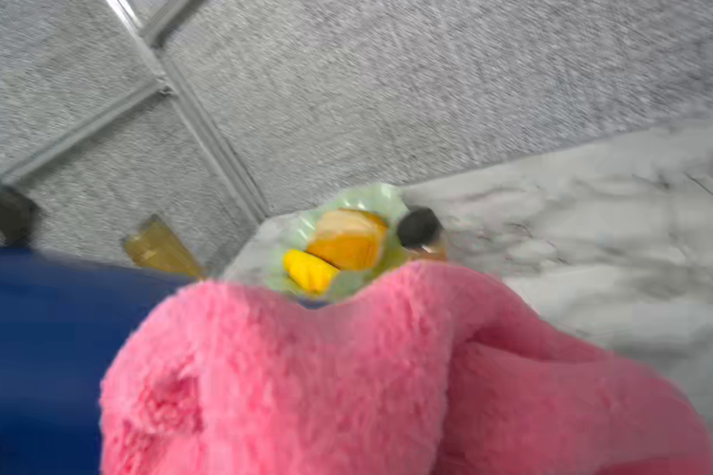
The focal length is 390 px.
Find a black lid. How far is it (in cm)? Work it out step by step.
Position in the image: (419, 226)
Edges: (399, 237), (437, 218)
Size in pixels = √((437 − 399)² + (237 − 218)²) = 42 px
True size ≈ 4.0 cm
Distance from the camera = focal length × true size / size in pixels = 390 × 4.0 / 42 = 37.1 cm
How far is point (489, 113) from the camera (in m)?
0.570
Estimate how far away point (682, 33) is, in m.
0.411
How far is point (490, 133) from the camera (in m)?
0.585
